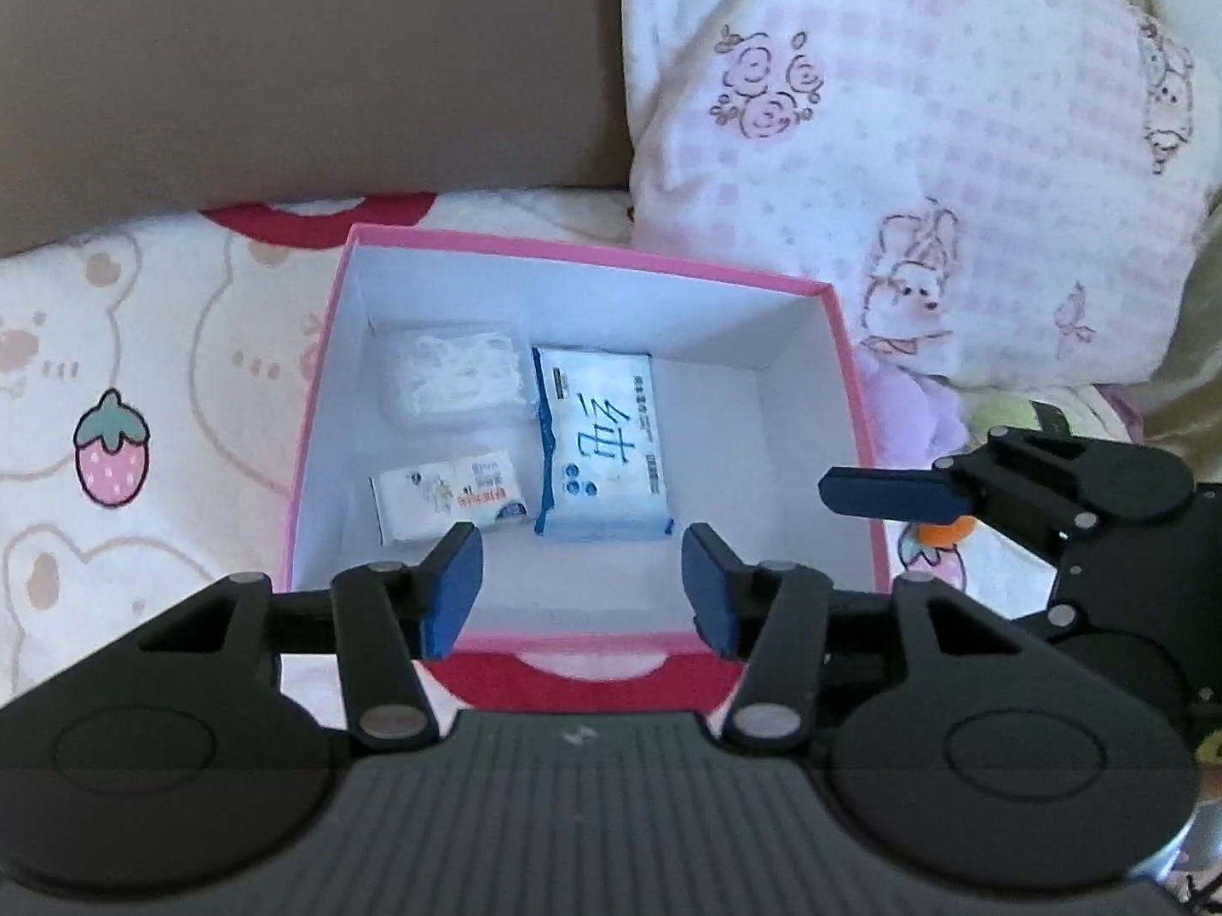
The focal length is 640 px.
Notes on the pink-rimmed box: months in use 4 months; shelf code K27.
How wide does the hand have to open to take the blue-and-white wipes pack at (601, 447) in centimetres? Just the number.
7.3
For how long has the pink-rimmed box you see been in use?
4 months
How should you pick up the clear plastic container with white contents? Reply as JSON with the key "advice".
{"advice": "Grip it gently by its sides and keep it level, so the thin plastic isn't crushed and the contents don't spill."}
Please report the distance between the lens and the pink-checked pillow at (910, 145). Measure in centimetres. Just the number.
36.4
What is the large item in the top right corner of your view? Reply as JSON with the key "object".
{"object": "pillow with a pale pink check and printed flowers and animals"}
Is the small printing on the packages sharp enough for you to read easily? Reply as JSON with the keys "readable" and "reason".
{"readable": false, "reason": "The image is soft and grainy, so the small print is blurred."}
